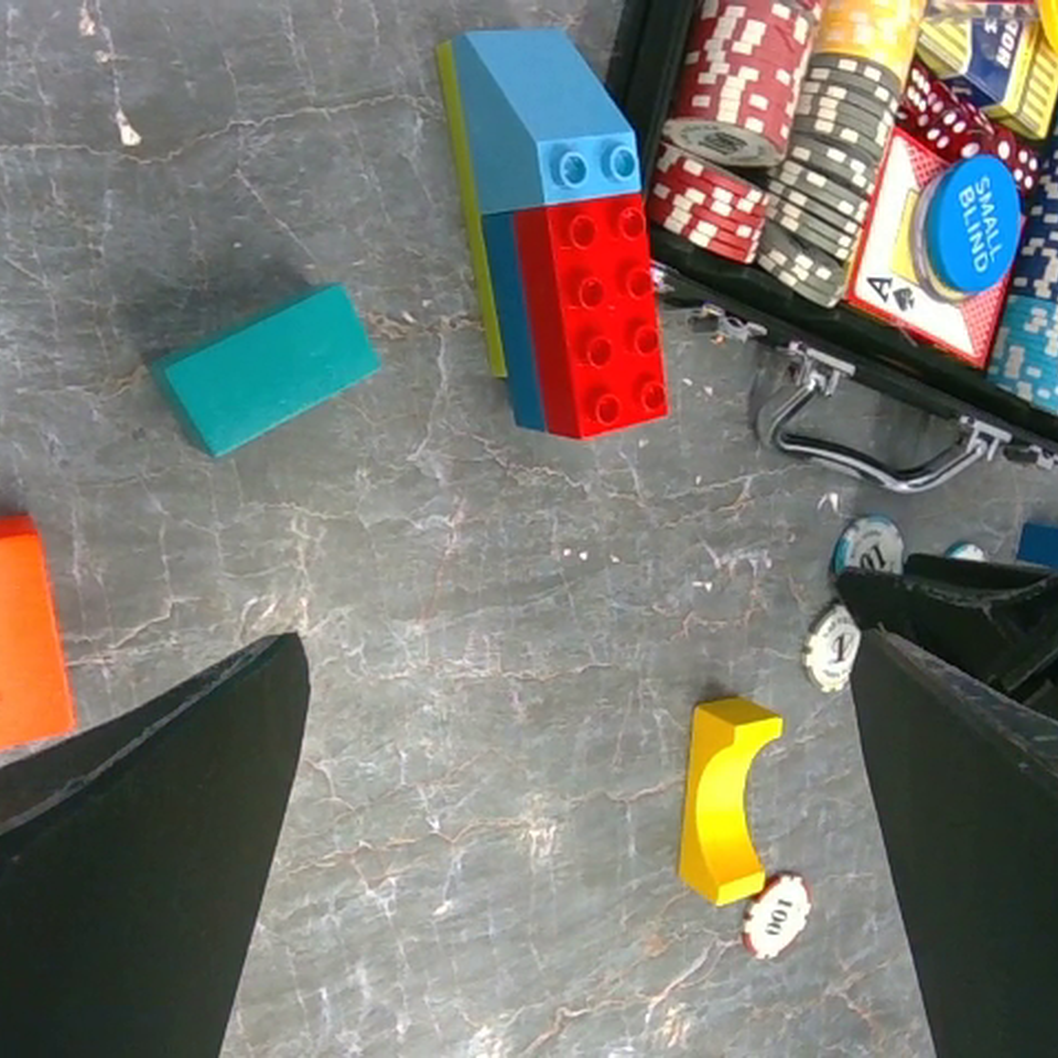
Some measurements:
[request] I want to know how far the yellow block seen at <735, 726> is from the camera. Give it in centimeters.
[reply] 36.2 centimeters
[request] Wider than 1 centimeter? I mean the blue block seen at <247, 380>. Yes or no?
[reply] yes
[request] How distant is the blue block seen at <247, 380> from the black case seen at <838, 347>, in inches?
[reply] 8.1 inches
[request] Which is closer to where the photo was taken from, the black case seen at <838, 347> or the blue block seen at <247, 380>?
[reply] the blue block
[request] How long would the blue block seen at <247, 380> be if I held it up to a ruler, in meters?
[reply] 0.052 meters
